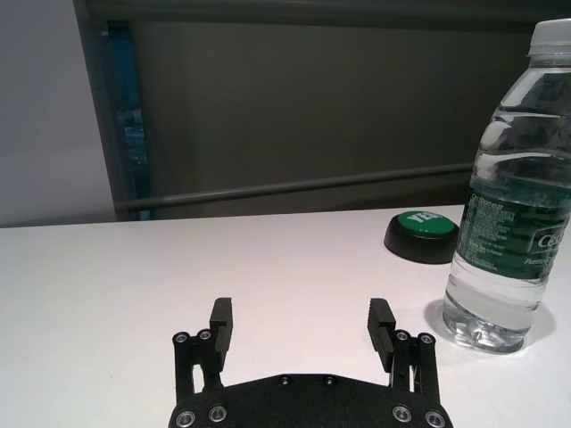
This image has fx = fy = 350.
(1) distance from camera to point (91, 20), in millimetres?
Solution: 548 millimetres
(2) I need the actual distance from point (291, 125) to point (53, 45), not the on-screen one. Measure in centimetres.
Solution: 58.8 centimetres
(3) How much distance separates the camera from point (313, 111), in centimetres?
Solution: 93.3 centimetres
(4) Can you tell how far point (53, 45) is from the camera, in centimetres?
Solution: 43.2 centimetres
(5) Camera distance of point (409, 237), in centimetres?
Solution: 39.6 centimetres
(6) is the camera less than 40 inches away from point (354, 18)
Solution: yes
